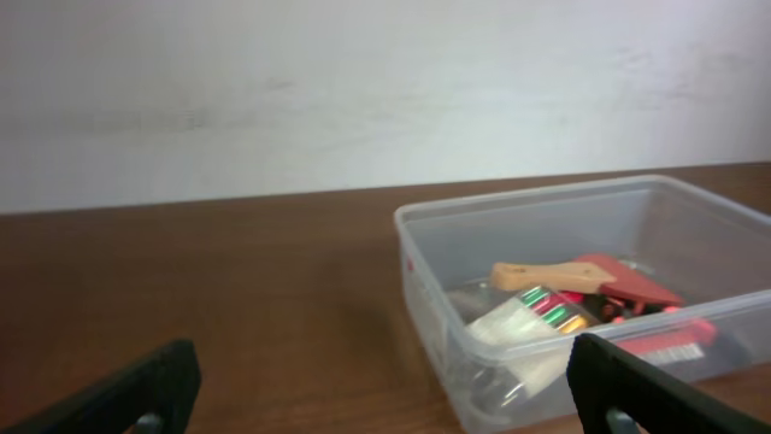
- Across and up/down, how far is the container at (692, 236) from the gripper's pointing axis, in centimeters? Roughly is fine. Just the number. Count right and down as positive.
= 31, 12
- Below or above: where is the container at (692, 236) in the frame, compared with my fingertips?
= above
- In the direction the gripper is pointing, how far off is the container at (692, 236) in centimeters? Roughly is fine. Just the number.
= 28
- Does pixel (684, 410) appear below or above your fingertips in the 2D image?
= below
